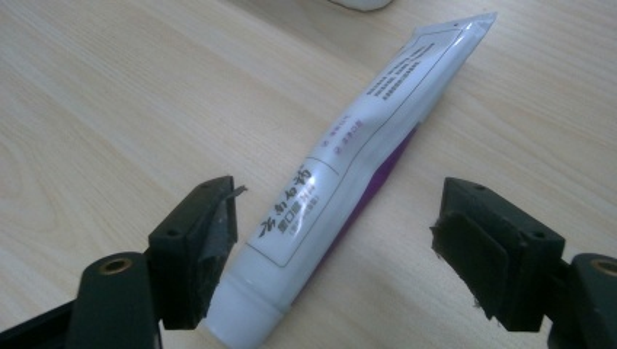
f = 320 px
<question>farther from camera: the spot at pixel 345,229 or the spot at pixel 418,186? Format: JSON</question>
<answer>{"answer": "spot at pixel 418,186"}</answer>
<question>At what distance from the camera does the spot at pixel 590,151 appear? In cm, please. Format: JSON</question>
<answer>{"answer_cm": 16.0}</answer>
<question>Give an estimate of the distance between the spot at pixel 61,301 and the spot at pixel 424,60. In cm, please. Format: JSON</question>
<answer>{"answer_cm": 20.2}</answer>
<question>What depth does the camera see the spot at pixel 355,247 at? In cm, please. Format: JSON</question>
<answer>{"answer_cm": 14.6}</answer>
<question>Is distance camera to the spot at pixel 540,154 smaller than 9.7 centimeters? Format: JSON</question>
<answer>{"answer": false}</answer>
<question>In three-dimensional space, how far apart are the spot at pixel 540,154 and the spot at pixel 355,247? In cm, please. Format: JSON</question>
<answer>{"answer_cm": 10.8}</answer>
